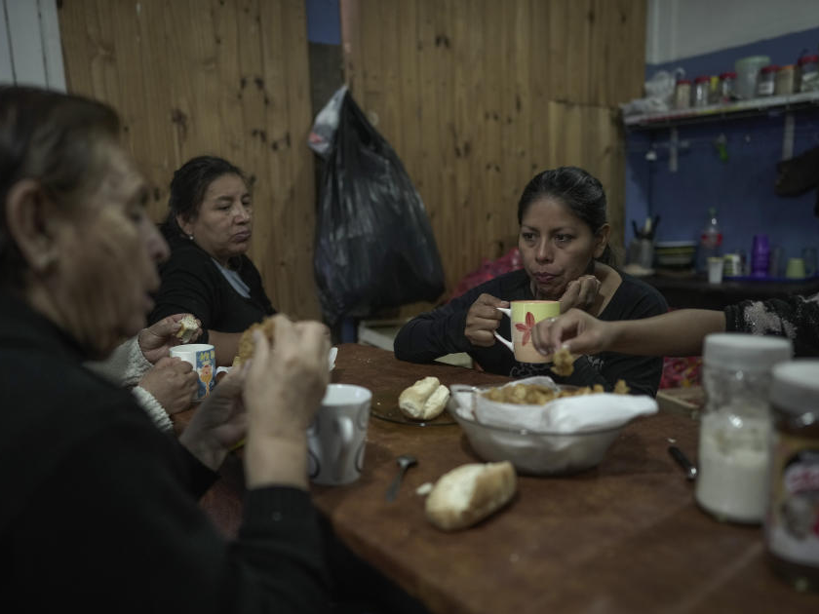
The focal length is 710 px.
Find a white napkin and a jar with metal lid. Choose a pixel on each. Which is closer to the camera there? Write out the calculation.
White napkin: pixel (554, 410), depth ≈ 82.3 cm
Jar with metal lid: pixel (737, 425), depth ≈ 71.0 cm
Compare the depths: 71.0 < 82.3
Answer: jar with metal lid
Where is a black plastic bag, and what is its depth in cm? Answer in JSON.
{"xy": [370, 228], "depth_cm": 239.0}
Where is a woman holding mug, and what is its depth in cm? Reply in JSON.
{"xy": [547, 276], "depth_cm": 144.1}
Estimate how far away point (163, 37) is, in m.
2.29
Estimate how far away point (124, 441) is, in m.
0.58
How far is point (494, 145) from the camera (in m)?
3.10
